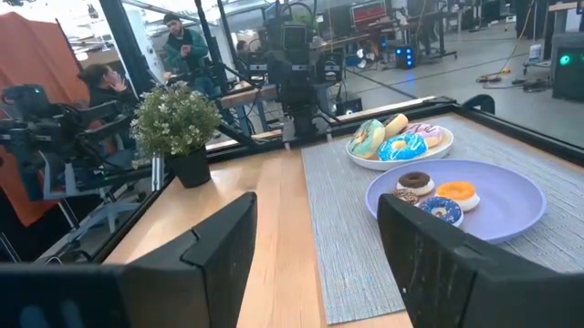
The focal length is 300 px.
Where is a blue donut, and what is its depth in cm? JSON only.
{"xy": [390, 153], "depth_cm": 51.2}
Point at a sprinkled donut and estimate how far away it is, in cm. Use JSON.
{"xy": [431, 132], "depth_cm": 55.7}
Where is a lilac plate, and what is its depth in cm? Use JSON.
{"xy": [509, 209], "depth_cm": 34.8}
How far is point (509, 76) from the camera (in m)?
3.66
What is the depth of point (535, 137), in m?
0.49
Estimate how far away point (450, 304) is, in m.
0.07
